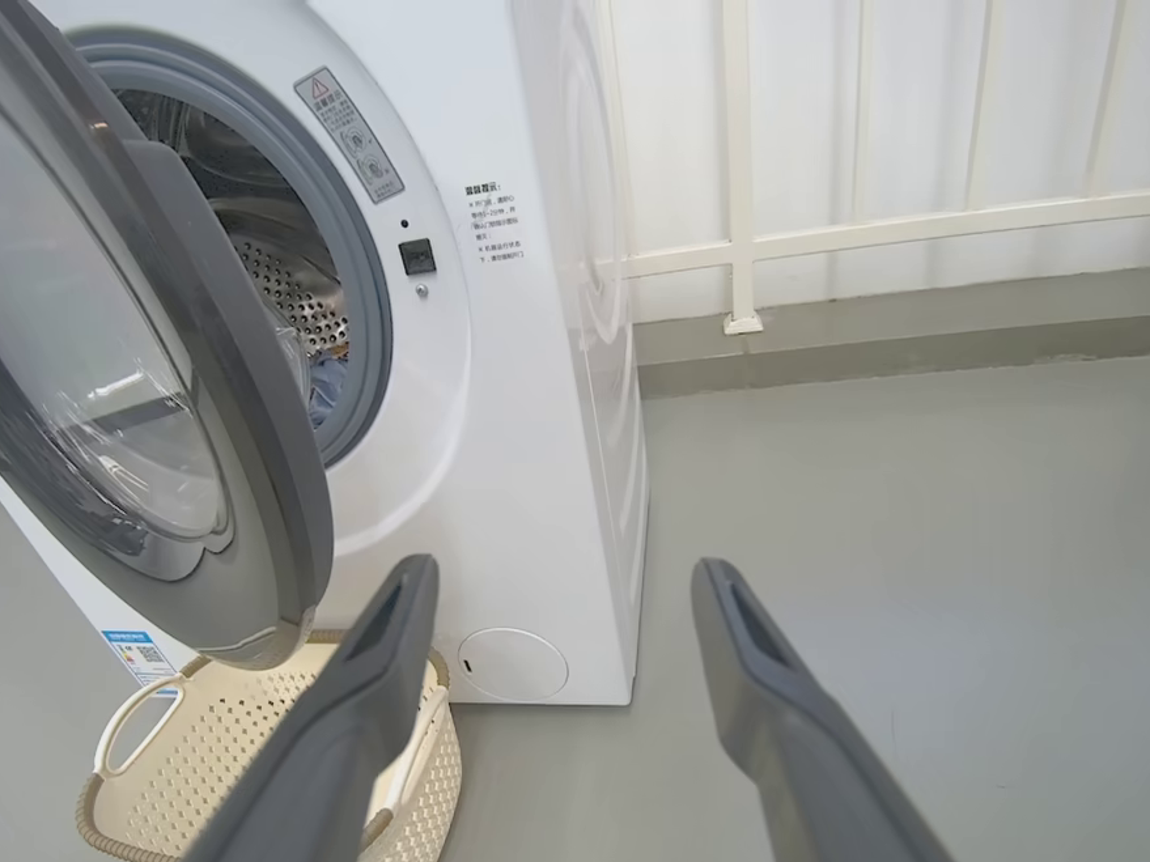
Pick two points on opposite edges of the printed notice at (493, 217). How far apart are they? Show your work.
True size ~ 4.5 cm
Opposite edges: (488, 181), (501, 260)
Apparent size = sqrt((501 - 488)**2 + (260 - 181)**2) = 80 px
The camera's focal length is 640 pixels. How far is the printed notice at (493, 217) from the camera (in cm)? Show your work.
Depth = focal length * true size / apparent size = 640 * 4.5 / 80 = 36.0 cm
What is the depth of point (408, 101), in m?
0.36
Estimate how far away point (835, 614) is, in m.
0.67
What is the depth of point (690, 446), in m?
1.05
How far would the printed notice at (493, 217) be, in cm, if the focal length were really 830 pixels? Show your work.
Depth = focal length * true size / apparent size = 830 * 4.5 / 80 = 46.7 cm
